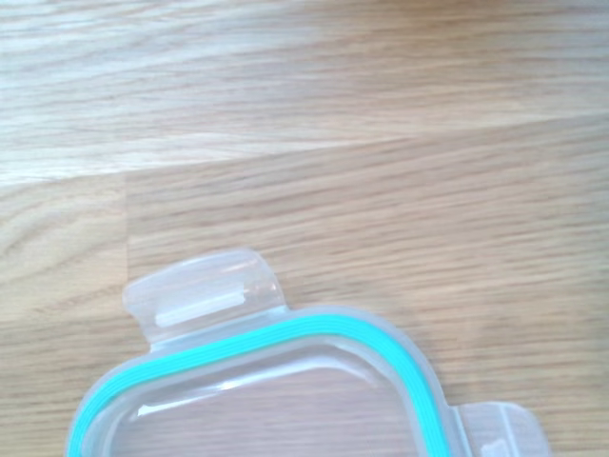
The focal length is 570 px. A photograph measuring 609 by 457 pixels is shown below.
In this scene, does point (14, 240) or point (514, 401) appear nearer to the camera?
point (514, 401)

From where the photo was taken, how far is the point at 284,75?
200 mm

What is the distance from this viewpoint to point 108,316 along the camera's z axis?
0.204m

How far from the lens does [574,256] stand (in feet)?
0.574

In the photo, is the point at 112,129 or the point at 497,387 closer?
the point at 497,387

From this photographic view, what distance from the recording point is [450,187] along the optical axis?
0.184 m

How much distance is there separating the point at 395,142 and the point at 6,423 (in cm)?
17.2

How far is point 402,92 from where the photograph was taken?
0.191 metres

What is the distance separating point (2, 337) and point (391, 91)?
0.546 feet

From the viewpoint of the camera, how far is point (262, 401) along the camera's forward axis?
0.622 feet

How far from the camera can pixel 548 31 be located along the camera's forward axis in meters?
0.184

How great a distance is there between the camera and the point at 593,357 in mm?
171

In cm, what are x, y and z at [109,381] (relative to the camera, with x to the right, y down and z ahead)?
(-6.9, 5.1, 19.7)

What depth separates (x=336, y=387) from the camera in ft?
0.607

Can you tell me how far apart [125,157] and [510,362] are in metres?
0.149

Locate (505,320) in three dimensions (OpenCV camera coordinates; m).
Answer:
(0.060, 0.027, 0.177)

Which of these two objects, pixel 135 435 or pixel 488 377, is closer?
pixel 488 377

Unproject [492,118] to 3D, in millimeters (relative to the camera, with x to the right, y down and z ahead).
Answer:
(58, -36, 184)

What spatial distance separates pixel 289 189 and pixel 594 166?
96 millimetres

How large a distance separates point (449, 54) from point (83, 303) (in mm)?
154
